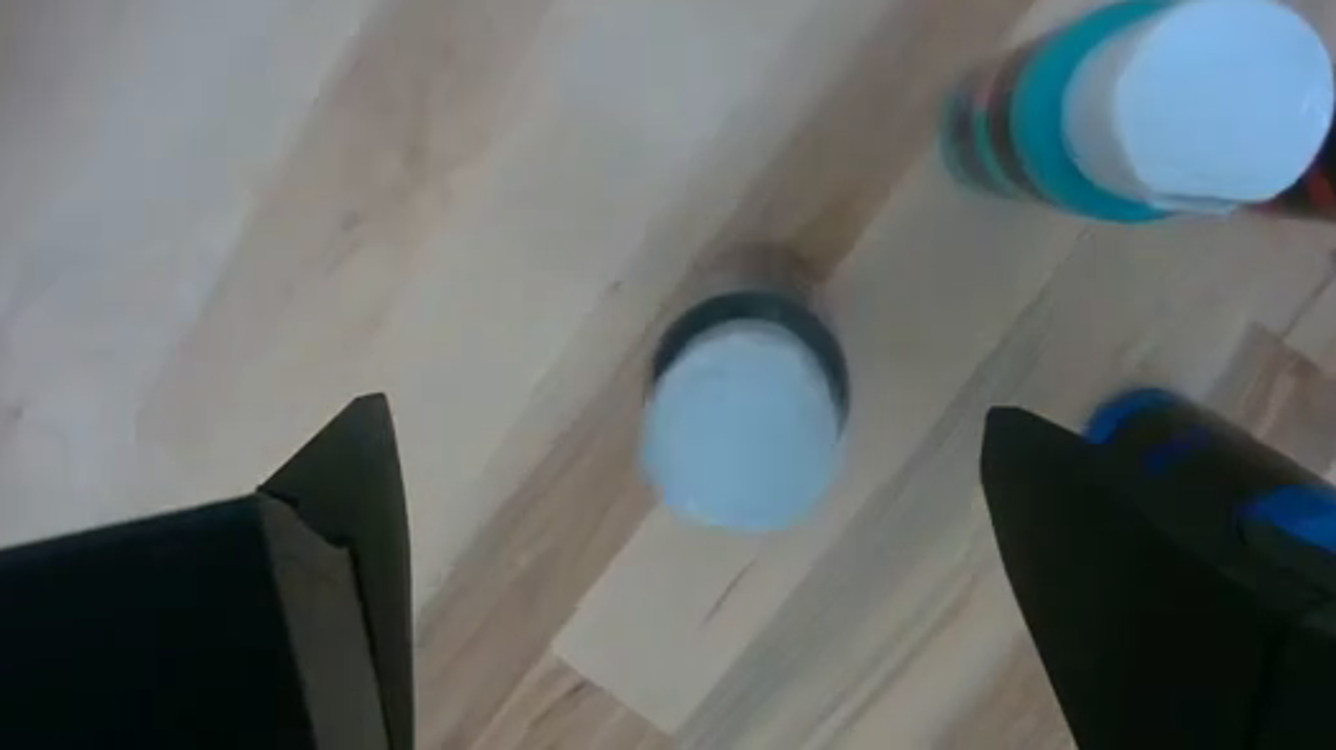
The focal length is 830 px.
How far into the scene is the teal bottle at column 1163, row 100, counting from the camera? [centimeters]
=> 10.1 cm
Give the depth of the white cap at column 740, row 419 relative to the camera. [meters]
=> 0.111 m
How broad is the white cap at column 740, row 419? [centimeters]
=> 2.6 cm
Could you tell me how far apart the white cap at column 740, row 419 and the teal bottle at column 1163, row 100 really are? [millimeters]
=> 66 mm
